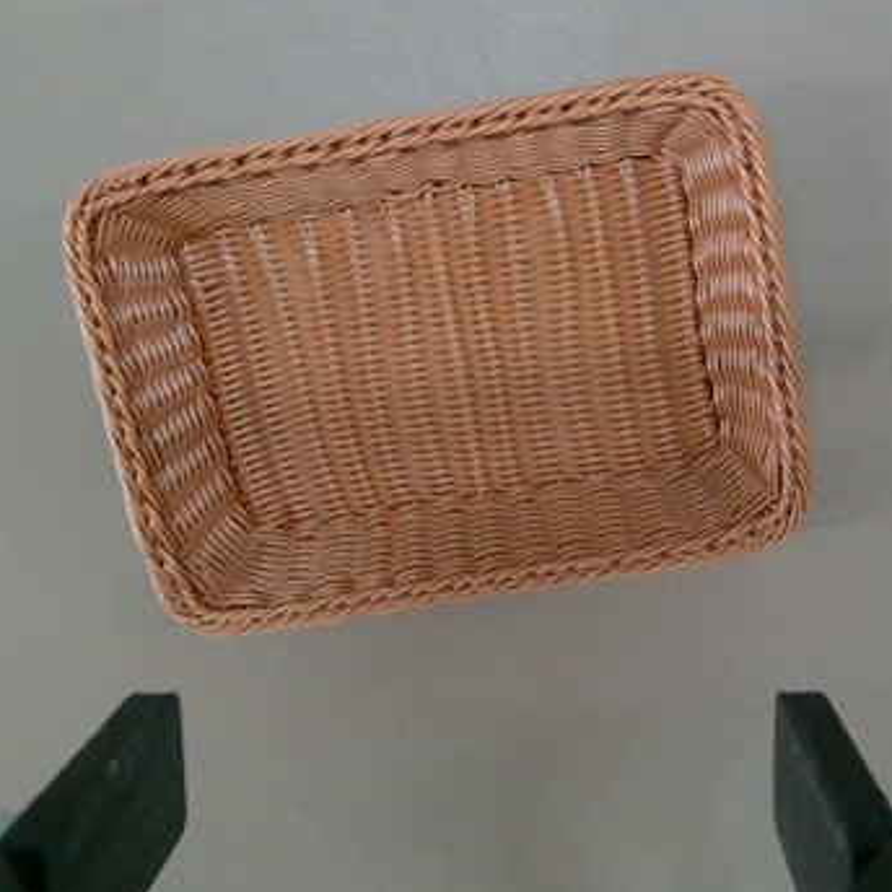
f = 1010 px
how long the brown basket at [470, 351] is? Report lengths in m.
0.339 meters
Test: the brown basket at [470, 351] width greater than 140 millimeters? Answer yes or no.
yes
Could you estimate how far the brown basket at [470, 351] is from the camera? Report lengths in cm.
55.4 centimeters
